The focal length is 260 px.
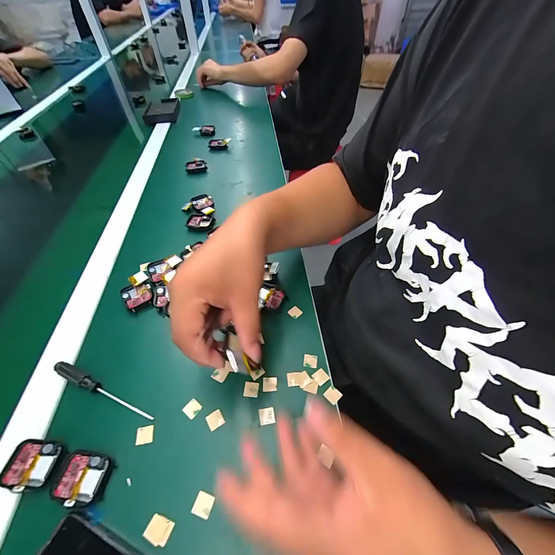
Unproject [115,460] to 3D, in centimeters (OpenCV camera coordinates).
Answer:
(-15.3, 17.3, 24.5)

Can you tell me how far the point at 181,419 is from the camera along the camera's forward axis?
0.887ft

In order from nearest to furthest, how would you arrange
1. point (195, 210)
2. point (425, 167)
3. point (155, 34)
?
1. point (425, 167)
2. point (195, 210)
3. point (155, 34)

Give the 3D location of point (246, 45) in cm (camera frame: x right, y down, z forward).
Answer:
(-12.7, -93.7, 105.3)

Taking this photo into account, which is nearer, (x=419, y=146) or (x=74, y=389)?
(x=419, y=146)

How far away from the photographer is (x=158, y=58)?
2.15 m

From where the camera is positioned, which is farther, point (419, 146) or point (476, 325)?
point (419, 146)

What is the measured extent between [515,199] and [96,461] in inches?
15.60

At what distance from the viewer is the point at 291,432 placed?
0.24 meters

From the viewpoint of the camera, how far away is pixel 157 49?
2.05 meters

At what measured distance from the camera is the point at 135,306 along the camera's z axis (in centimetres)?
34.9

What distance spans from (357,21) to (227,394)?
1133 millimetres

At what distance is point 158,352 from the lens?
31.9cm

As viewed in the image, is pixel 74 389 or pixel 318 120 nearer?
pixel 74 389

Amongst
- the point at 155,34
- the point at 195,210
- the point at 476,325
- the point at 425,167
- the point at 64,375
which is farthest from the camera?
the point at 155,34

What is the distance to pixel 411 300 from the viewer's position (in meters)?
0.26

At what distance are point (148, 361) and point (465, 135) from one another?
1.246ft

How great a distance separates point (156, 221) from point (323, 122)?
862 mm

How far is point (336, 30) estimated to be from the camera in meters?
0.81

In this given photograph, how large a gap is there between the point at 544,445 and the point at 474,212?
0.16m

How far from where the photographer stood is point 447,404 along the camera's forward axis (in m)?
0.23

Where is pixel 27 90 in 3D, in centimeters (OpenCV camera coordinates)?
(-98.6, -73.7, 102.8)

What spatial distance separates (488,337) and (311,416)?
0.460ft
